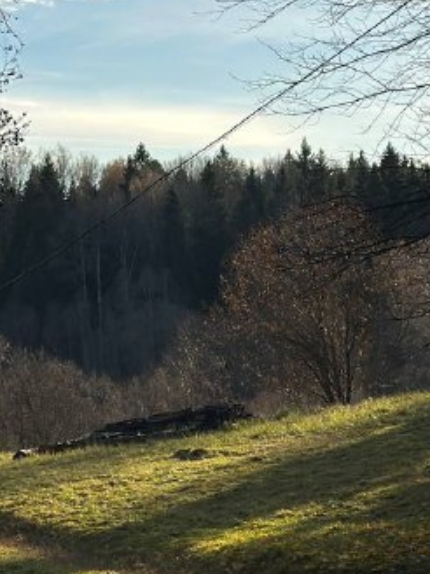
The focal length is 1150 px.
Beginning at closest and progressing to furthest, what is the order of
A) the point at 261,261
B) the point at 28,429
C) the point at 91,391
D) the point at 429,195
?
the point at 429,195
the point at 261,261
the point at 28,429
the point at 91,391

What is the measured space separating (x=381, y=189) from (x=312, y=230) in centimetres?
117

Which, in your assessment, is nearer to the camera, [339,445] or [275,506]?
[275,506]

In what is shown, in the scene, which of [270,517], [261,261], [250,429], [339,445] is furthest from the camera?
[261,261]

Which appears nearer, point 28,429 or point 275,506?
point 275,506

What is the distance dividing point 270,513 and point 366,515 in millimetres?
2447

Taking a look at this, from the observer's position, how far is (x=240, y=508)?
2136 cm

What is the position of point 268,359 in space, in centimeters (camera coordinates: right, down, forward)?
(219, 301, 4843)

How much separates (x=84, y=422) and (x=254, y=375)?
8.75 meters

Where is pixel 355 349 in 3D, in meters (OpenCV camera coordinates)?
(4.55, 2.01, 38.11)

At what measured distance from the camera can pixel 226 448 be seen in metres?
29.5

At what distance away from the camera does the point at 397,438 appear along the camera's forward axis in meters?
24.9

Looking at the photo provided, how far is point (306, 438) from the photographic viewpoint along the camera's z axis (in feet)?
92.4

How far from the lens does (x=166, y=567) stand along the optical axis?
18.1 m

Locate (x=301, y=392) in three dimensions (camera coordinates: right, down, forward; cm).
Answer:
(310, 382, 4225)

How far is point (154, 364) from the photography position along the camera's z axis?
79039mm

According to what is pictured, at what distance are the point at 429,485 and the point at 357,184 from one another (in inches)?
446

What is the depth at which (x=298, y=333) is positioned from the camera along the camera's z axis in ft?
125

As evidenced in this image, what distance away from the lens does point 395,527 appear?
644 inches

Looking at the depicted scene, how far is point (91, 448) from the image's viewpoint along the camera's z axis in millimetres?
34033

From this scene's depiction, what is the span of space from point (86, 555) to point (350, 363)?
60.0 feet

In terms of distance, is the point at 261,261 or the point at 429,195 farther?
the point at 261,261

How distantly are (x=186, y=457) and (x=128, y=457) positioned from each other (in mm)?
2401
